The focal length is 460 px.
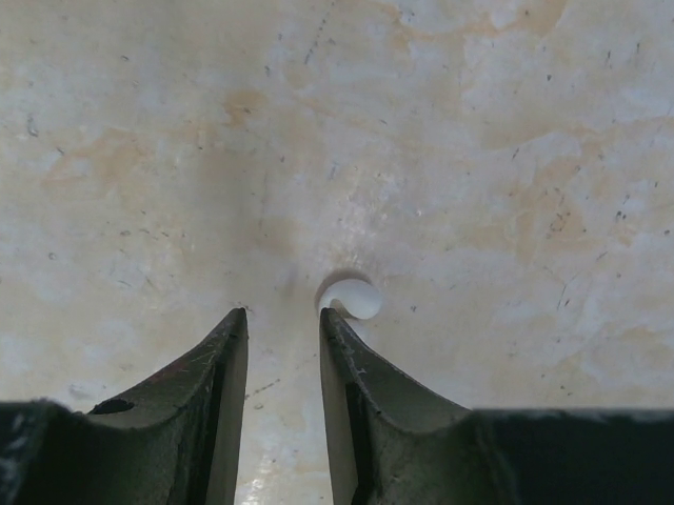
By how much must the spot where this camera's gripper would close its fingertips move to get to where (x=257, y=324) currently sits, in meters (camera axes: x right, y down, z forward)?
(-0.015, 0.008, 0.035)

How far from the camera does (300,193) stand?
0.560ft

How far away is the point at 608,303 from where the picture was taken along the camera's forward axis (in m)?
0.21

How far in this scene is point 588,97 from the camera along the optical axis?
0.18m

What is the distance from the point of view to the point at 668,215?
0.661ft

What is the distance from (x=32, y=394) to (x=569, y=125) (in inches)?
9.40

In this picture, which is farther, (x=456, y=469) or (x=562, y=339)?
(x=562, y=339)

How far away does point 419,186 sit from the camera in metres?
0.18

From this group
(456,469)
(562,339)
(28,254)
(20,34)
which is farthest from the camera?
(562,339)

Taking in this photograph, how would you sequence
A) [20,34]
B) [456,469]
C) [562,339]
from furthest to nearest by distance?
[562,339] > [20,34] > [456,469]

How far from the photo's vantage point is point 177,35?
0.15 meters

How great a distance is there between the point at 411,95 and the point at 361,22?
3.0 centimetres

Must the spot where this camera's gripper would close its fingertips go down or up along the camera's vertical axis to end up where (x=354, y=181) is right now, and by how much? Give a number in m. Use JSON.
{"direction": "up", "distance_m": 0.048}

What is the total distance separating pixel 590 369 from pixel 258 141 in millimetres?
181

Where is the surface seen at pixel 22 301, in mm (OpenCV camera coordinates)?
(-121, 19, 163)

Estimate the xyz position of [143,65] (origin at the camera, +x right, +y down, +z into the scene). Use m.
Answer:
(-0.065, -0.063, 0.148)

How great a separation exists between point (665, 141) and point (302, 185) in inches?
5.72

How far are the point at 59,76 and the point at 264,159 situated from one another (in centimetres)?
7.4

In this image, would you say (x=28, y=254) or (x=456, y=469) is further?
(x=28, y=254)

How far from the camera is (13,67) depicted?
14.1cm

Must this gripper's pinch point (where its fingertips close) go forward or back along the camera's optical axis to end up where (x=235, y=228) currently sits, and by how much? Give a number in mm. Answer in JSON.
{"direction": "forward", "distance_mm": 22}

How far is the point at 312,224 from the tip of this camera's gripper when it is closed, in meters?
0.04

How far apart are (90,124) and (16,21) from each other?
0.124 feet

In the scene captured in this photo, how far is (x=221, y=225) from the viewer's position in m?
0.17

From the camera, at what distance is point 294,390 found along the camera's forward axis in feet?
0.64

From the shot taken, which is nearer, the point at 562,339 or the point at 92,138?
the point at 92,138

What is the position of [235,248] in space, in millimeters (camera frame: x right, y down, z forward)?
(-39, -1, 172)
